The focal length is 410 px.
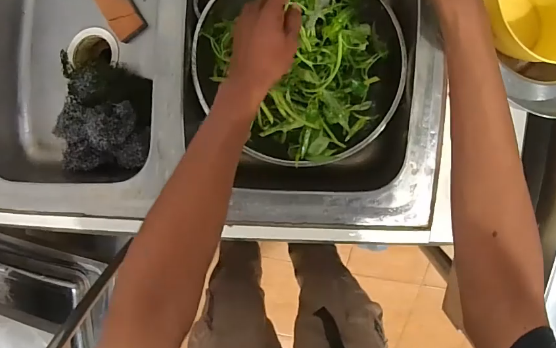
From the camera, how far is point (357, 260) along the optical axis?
130.5 cm

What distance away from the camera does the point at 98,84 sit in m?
0.60

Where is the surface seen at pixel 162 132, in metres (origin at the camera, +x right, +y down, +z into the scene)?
(-0.160, -0.059, 0.546)

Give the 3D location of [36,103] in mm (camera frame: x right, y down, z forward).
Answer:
(-442, -138, 638)

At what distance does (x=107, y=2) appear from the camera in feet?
1.92

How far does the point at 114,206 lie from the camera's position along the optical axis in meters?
0.56

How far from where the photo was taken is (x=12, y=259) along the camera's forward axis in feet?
2.58

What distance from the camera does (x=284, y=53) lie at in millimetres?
434

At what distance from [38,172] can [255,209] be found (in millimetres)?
390

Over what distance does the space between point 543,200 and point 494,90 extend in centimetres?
38.3

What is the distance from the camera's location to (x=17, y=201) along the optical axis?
559 millimetres

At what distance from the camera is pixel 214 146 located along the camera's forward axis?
14.16 inches

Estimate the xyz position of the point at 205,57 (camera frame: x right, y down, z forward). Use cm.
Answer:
(-10.6, -17.1, 56.7)

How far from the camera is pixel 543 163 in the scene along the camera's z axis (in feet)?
1.78
